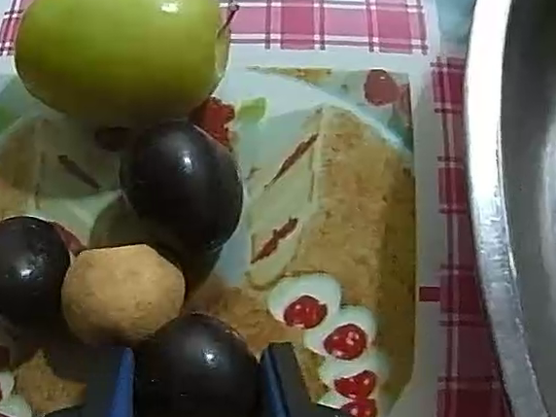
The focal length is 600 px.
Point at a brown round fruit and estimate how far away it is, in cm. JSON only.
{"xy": [123, 294], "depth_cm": 12.0}
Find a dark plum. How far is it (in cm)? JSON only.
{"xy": [194, 373], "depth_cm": 11.2}
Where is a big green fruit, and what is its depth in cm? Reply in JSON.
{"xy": [119, 44], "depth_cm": 12.1}
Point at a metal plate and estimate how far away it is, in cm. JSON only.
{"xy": [532, 221], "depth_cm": 12.0}
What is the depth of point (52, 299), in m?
0.128
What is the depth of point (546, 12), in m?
0.126
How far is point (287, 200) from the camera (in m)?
0.140
